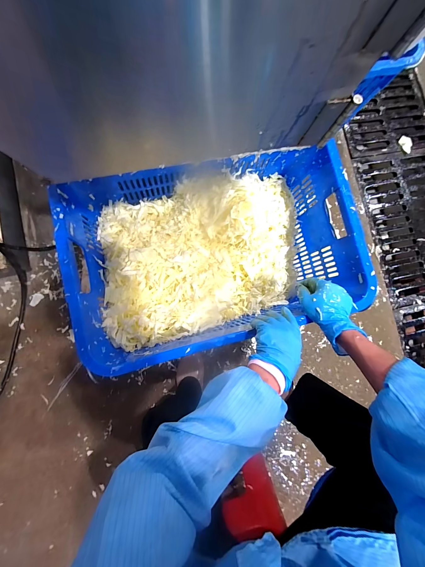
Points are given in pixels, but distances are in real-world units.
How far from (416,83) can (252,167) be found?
95.2 cm

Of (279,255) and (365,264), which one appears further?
(279,255)

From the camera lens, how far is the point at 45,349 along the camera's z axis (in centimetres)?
71.3

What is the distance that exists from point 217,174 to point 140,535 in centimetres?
61.7

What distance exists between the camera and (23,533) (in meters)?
0.68

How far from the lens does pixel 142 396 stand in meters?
0.73

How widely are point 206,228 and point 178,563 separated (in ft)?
1.80

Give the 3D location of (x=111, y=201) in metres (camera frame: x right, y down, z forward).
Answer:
(-0.258, -0.209, 0.589)

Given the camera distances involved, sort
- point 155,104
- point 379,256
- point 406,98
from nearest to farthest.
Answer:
point 155,104 → point 379,256 → point 406,98

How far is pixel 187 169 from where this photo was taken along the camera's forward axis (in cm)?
55.4

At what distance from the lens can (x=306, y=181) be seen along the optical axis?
23.42 inches

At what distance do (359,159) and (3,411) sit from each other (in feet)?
4.99

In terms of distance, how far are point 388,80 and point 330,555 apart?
1090 mm

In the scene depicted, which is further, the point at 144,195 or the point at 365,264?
the point at 144,195

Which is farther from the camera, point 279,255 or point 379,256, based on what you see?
point 379,256

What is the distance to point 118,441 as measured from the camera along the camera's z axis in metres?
0.71

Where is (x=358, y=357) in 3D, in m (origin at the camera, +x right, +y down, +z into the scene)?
(0.231, 0.117, 0.364)

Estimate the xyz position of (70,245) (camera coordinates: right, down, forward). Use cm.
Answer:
(-26.9, -7.2, 43.4)

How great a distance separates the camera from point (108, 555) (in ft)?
0.61

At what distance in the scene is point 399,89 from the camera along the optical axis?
0.96 meters

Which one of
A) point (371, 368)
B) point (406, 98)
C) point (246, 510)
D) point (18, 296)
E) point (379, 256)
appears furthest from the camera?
point (406, 98)

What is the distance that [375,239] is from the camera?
0.87 meters

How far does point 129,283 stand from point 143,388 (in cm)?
39.6
